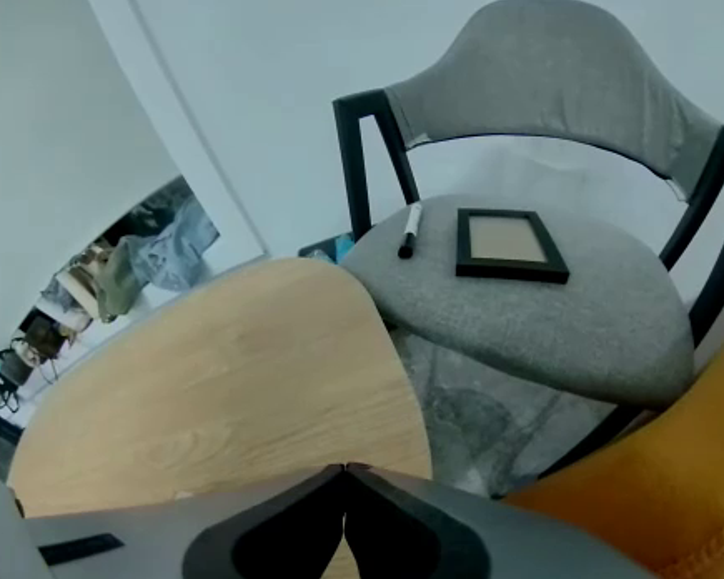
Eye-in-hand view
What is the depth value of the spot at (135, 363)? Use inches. 11.5 inches
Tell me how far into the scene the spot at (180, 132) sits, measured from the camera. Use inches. 21.4 inches
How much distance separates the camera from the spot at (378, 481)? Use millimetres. 78 millimetres
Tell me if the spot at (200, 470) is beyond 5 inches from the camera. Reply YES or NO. YES
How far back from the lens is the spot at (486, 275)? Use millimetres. 244 millimetres
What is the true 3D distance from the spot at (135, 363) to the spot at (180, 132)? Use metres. 0.606 metres
